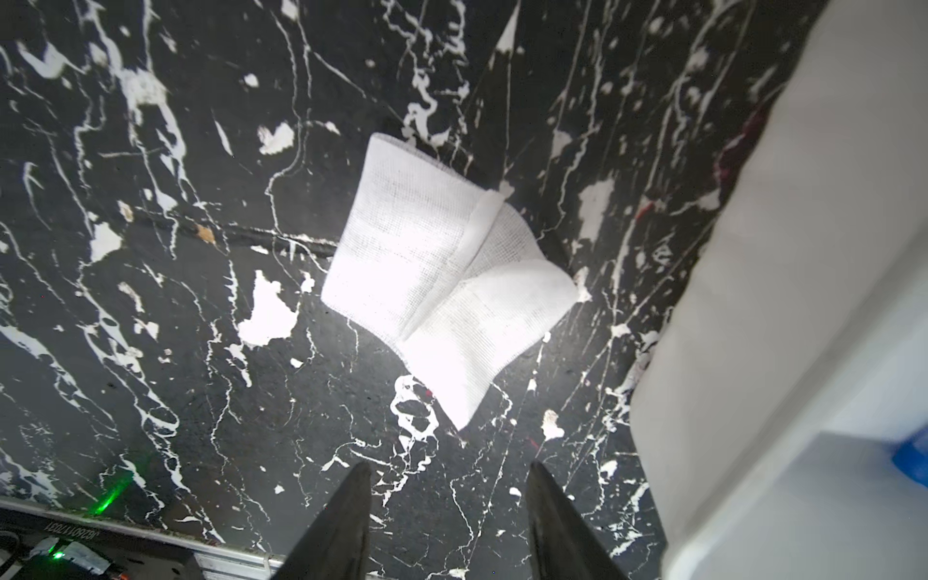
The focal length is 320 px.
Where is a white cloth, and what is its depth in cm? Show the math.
Location: (442, 276)
Edges: (356, 195), (521, 352)
Size in the image = √((521 − 356)² + (352 − 195)²) = 228 px
True size ≈ 8.8 cm
Depth = focal length × true size ÷ size in the image = 320 × 8.8 ÷ 228 = 12.4 cm
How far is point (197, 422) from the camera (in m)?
0.188
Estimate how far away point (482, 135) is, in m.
0.107
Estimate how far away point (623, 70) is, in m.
0.095
